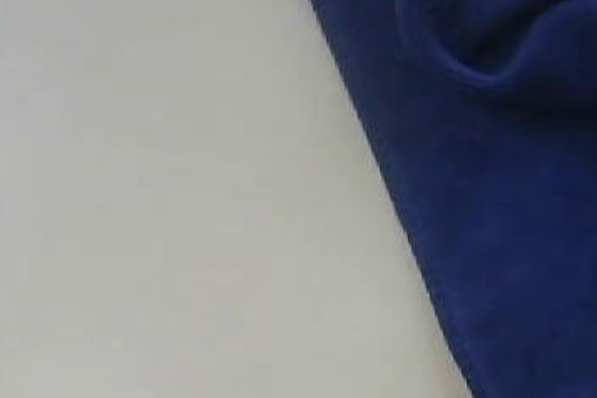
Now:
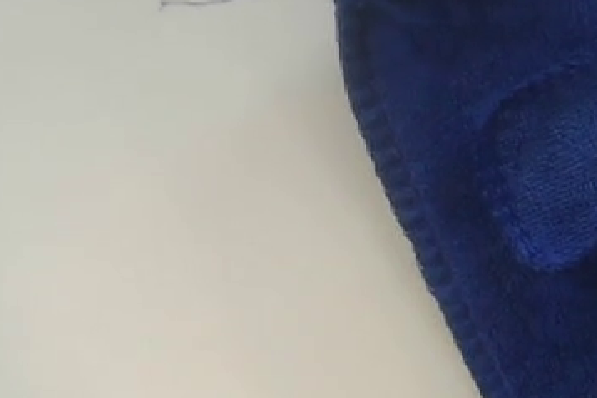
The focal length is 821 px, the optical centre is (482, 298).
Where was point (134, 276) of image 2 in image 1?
out of view
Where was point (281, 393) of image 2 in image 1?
[193, 64]
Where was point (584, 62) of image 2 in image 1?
out of view
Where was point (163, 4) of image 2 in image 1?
out of view
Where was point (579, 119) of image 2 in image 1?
out of view
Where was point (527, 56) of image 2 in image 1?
out of view
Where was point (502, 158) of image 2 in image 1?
out of view
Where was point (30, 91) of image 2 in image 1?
out of view
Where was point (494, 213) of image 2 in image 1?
out of view
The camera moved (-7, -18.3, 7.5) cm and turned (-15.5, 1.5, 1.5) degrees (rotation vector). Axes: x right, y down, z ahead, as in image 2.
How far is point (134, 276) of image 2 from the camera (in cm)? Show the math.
Match in image 1: out of view, so can't triangulate
Depth by eye: about 18.6 cm
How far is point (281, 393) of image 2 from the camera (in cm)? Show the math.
Match in image 1: (193, 64)
Lens distortion: small
Corrected for the turn = (193, 64) rotated by (15.5, -1.5, -1.5) degrees = (120, -198)
Disparity in y = -198 - 393 = -591 px
Pixels from centre = -198 - 298 = -496 px
Depth = (focal length * move down - pixels from centre * move ahead) / disparity = (821 * (-18.3) - (-496) * 7.5) / (-591) = (-15024.3 - (-3720)) / (-591) = -11304.3 / (-591) = 19.1 cm
